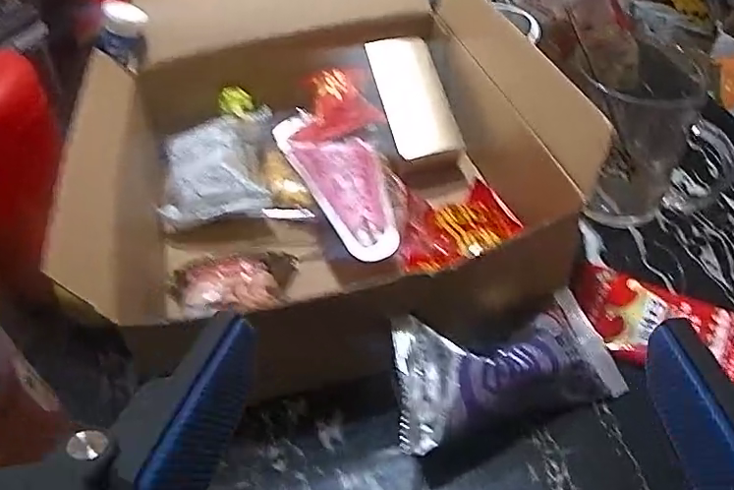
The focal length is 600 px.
Question: Suppose the picture is mirrored left-to-right. Is the red-and-yellow pack at x=462, y=224 then to the right or left of the silver packet at x=210, y=169?
Answer: left

Question: Which way, left or right, should the view swing so the shot moves off the pink wrapper at x=349, y=192 and onto the red-and-yellow pack at x=462, y=224?
Answer: right

Question: Would the silver packet at x=210, y=169 have to shift right in the image to move horizontally toward the pink wrapper at x=349, y=192?
Answer: yes

